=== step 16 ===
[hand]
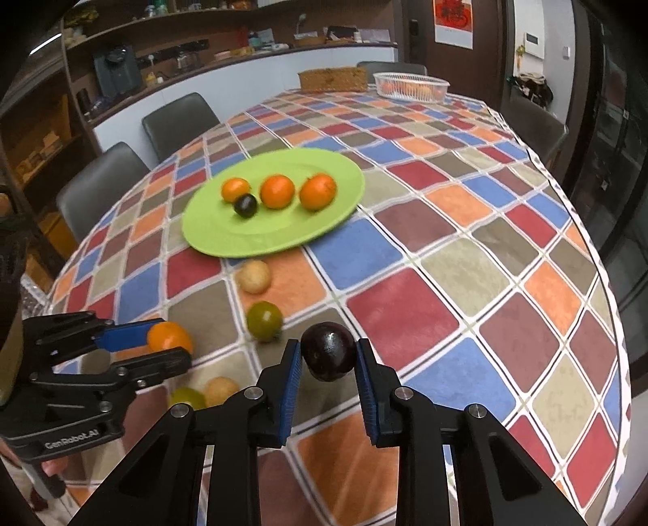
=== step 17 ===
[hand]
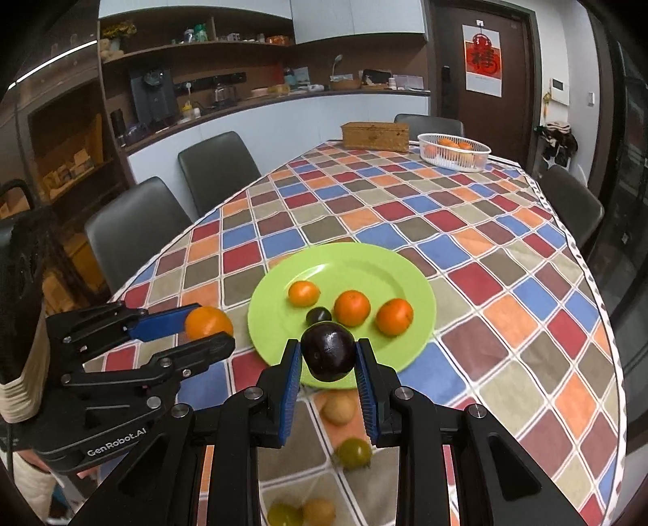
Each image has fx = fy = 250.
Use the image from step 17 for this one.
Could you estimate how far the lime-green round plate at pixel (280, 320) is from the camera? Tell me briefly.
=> Roughly 287 millimetres from the viewpoint.
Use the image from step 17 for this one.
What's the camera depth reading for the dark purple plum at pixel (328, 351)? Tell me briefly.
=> 106 millimetres from the camera.
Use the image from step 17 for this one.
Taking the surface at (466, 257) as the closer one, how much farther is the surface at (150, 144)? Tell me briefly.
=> 361 millimetres more distance.
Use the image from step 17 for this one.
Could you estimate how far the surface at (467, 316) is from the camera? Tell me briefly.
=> Maybe 267 millimetres.
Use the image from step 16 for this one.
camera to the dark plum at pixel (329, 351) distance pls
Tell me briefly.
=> Approximately 106 millimetres.
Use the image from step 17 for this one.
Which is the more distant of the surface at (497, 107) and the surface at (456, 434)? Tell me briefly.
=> Farther: the surface at (497, 107)
